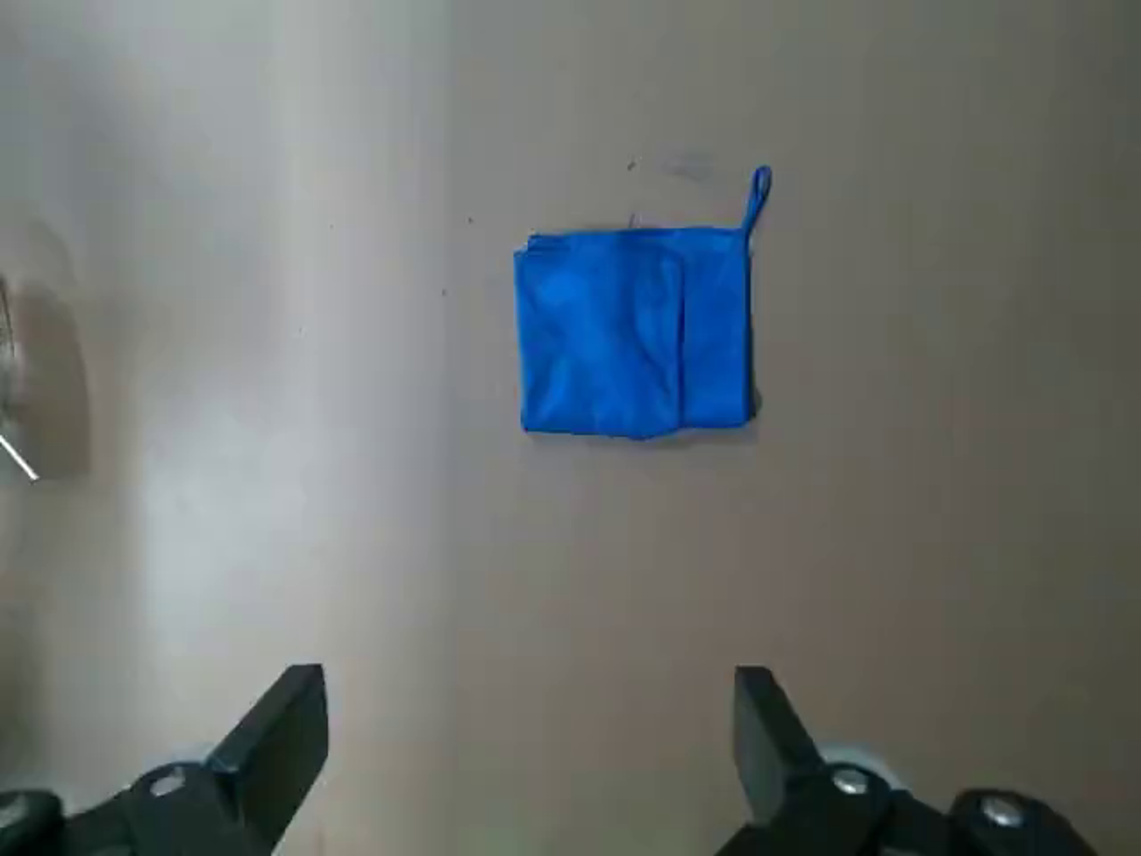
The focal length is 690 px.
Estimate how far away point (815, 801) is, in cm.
9.2
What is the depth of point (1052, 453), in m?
0.518
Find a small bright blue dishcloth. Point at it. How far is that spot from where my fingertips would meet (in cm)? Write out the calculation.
Where the fingertips would meet: pixel (535, 673), depth: about 15.6 cm
Small bright blue dishcloth: pixel (635, 348), depth: about 50.6 cm
Forward = object depth - fingertip depth = 50.6 - 15.6 = 35.0 cm
Right of the fingertips: about 5.4 cm
Down from the fingertips: about -11.5 cm
Straight-line distance = sqrt(forward^2 + right^2 + down^2) = sqrt(35.0^2 + 5.4^2 + (-11.5)^2) = 37.2 cm
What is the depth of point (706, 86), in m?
0.479
